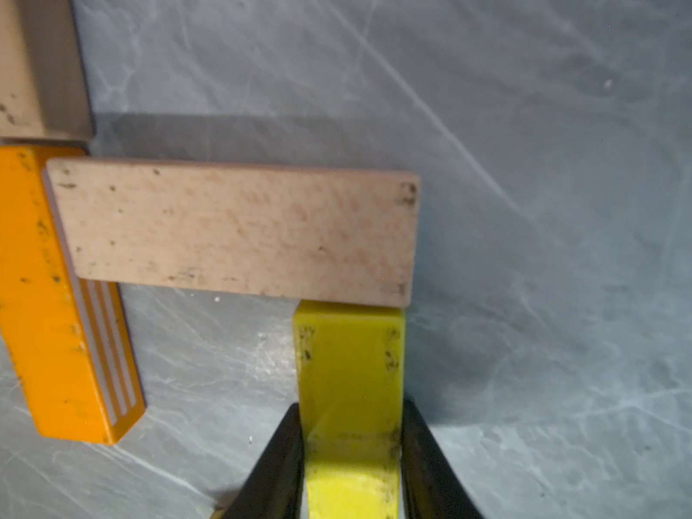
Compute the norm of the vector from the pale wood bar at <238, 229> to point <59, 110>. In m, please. 0.052 m
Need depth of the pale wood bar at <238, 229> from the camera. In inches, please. 2.7 in
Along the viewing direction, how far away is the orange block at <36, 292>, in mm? 83 mm
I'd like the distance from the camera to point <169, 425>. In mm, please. 112 mm
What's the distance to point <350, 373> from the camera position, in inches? 3.0 in
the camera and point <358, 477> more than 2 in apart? yes
